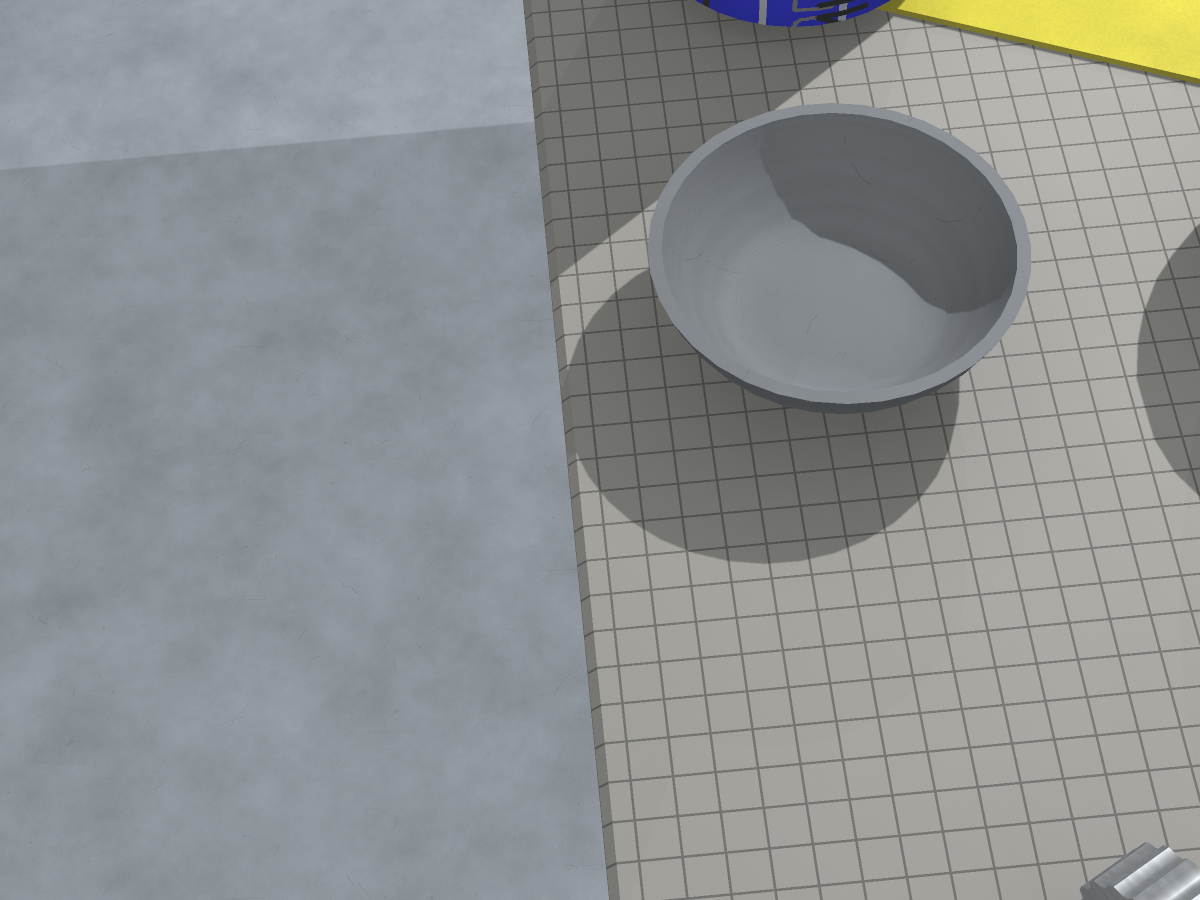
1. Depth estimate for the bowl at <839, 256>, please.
470 millimetres.
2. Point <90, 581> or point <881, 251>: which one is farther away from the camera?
Point <90, 581>.
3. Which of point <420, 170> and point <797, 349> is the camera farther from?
Point <420, 170>.
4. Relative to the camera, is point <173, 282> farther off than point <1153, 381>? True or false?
True.
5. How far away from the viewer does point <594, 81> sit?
508 millimetres.
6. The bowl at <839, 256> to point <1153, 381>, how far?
76 millimetres.
